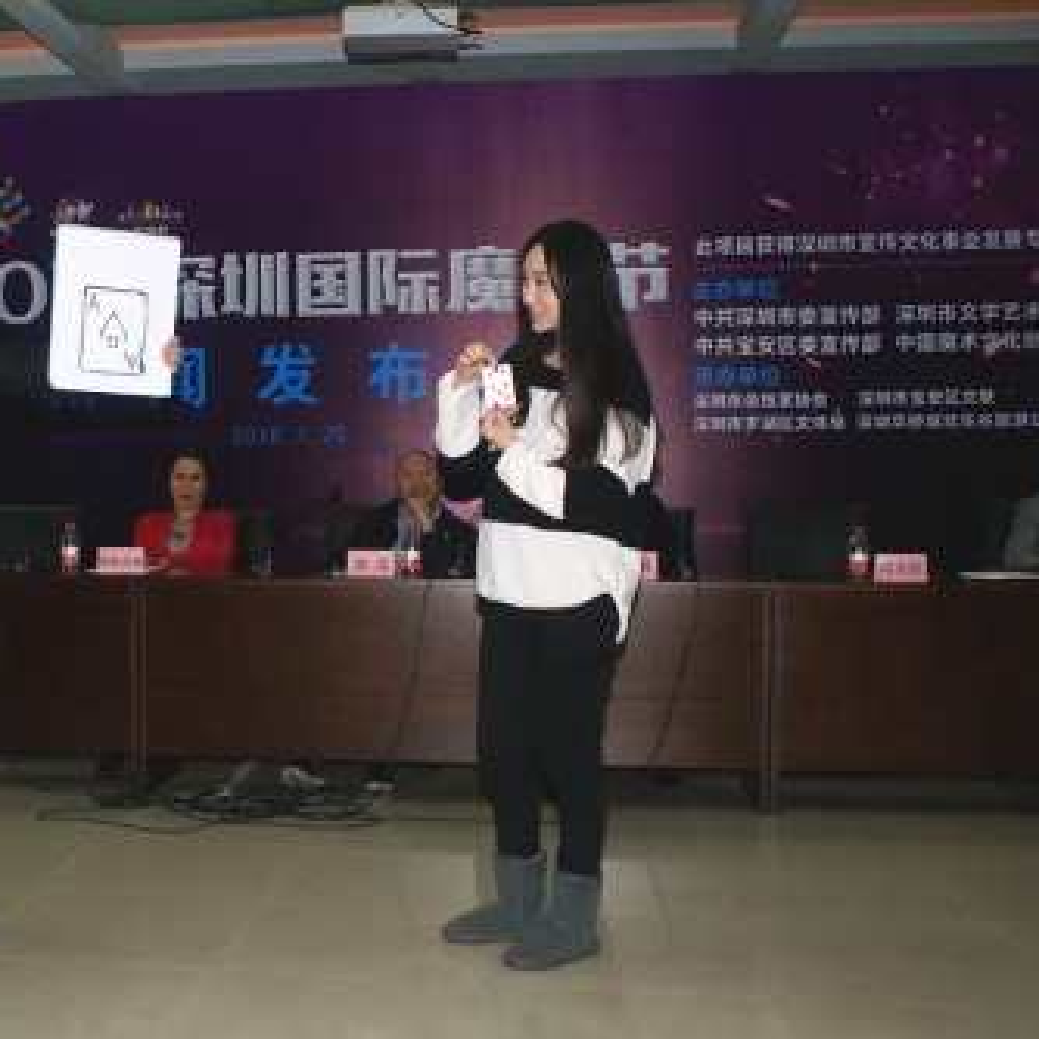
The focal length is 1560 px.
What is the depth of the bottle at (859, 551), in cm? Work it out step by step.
Edges: (859, 521), (859, 582)
Physical size ≈ 20.5 cm
Apparent size = 582 - 521 = 61 px
Distance from the camera = focal length * physical size / apparent size = 1560 * 20.5 / 61 = 524.3 cm
